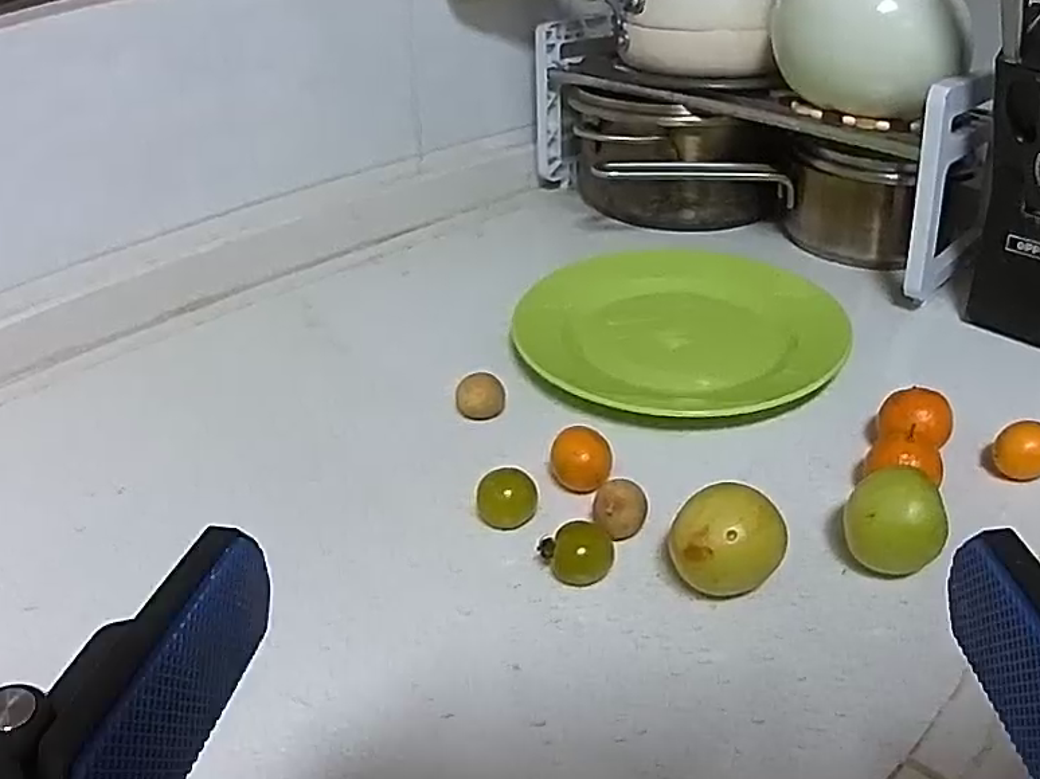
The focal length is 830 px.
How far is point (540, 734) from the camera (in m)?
0.282
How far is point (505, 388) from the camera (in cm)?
50.4
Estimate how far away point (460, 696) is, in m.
0.298
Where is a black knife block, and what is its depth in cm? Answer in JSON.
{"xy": [1039, 257], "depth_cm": 52.2}
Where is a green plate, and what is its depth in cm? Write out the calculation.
Pixel: (644, 329)
Opposite edges: (512, 333), (851, 333)
Size in the image = 851 - 512 = 339 px
True size ~ 21.9 cm
Depth = focal length * true size / size in the image = 830 * 21.9 / 339 = 53.6 cm
